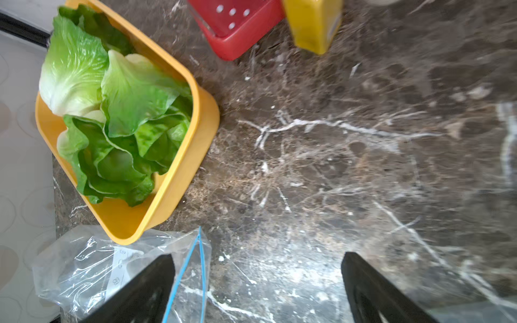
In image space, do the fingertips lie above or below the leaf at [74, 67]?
Below.
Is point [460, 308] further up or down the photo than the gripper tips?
Down.
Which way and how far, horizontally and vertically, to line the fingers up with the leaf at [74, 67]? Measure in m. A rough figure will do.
0.28 left, 0.08 up
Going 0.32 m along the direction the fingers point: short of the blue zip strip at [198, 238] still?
No.
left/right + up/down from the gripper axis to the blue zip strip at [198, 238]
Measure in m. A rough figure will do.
0.10 left, 0.14 down
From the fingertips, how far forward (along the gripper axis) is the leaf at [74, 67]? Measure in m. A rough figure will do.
0.24
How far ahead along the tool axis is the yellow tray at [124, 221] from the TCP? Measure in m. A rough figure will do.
0.15
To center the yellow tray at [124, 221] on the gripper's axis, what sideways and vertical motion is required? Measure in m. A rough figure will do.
0.21 left, 0.12 down
